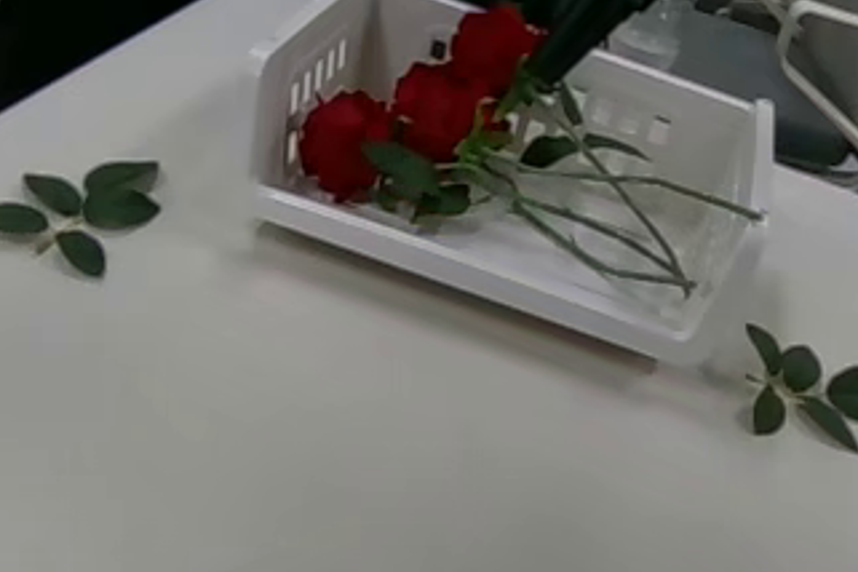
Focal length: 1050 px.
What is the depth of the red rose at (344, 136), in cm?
75.0
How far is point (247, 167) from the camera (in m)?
0.722
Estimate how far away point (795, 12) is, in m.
1.816
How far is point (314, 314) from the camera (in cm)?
70.3
